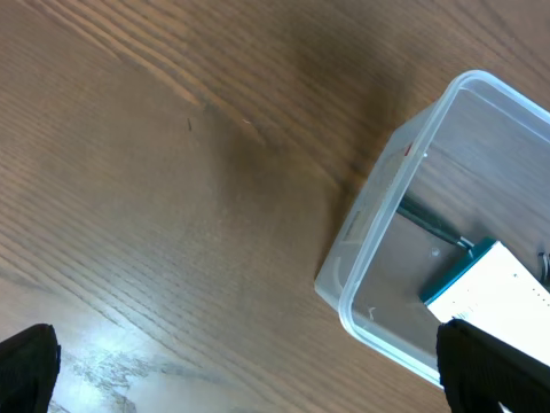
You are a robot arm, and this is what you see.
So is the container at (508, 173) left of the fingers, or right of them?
right
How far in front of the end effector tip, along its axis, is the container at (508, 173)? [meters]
~0.253 metres
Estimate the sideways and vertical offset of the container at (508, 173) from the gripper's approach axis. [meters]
right: 0.231 metres, then down: 0.051 metres
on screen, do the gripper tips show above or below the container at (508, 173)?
below
